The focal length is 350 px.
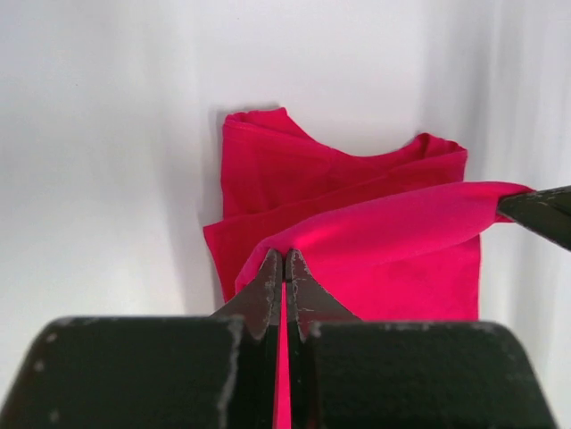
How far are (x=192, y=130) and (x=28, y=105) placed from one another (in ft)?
0.260

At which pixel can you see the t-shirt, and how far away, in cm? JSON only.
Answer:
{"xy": [357, 232], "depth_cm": 18.1}

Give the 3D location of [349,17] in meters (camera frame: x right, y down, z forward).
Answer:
(0.047, -0.143, 0.247)

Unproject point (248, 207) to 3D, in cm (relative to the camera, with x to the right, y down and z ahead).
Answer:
(-2.4, -0.5, 22.6)

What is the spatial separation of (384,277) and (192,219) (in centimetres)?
16.7

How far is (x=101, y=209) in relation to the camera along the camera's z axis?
184 millimetres

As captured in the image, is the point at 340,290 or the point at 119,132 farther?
the point at 340,290

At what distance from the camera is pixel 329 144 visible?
252mm

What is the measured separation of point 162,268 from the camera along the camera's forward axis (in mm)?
205

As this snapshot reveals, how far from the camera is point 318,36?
23.6 cm

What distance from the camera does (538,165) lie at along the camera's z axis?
0.409 meters

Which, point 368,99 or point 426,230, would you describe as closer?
point 426,230

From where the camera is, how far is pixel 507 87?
35.7cm

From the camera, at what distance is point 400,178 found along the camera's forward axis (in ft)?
0.935

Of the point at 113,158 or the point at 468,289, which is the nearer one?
the point at 113,158

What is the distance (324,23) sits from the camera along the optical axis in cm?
23.7

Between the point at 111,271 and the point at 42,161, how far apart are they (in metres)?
0.066

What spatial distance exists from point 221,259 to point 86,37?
0.141 m
